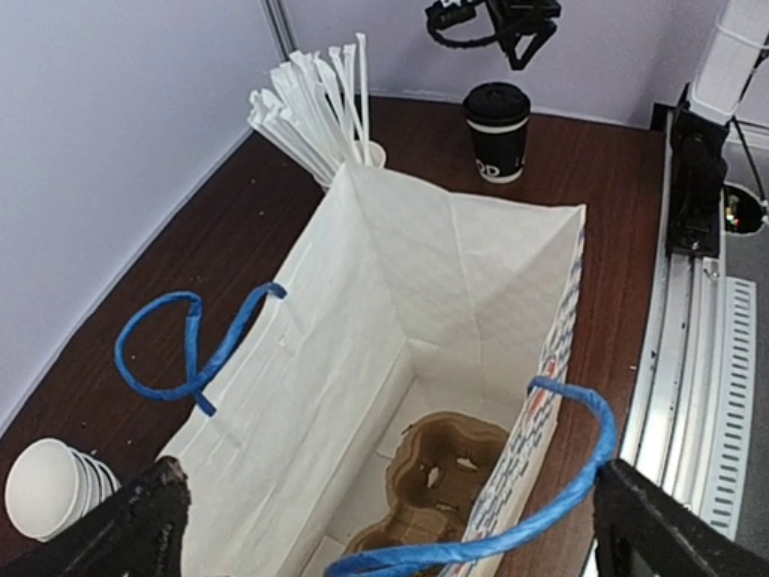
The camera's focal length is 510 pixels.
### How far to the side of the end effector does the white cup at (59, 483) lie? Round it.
26 centimeters left

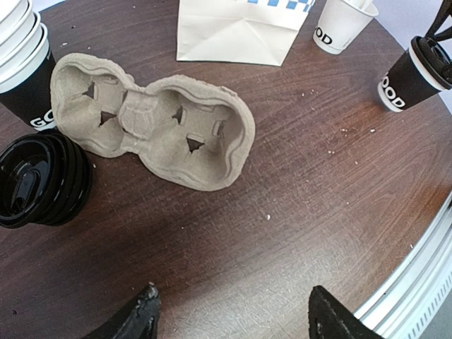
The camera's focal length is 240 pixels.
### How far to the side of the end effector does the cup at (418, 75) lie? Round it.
24 centimeters right

